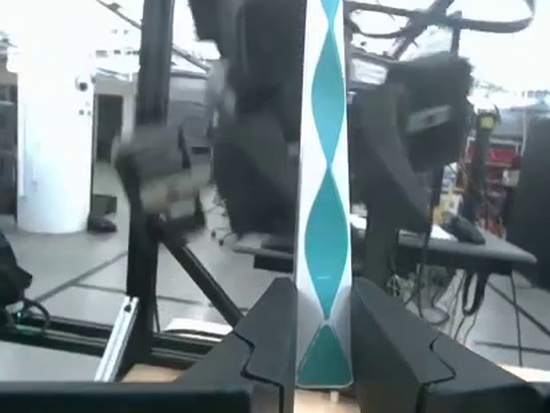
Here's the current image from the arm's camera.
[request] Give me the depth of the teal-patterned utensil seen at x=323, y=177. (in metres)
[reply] approximately 0.102 metres
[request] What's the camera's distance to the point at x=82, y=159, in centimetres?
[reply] approximately 444.3 centimetres
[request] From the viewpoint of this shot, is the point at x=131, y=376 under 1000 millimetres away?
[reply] yes
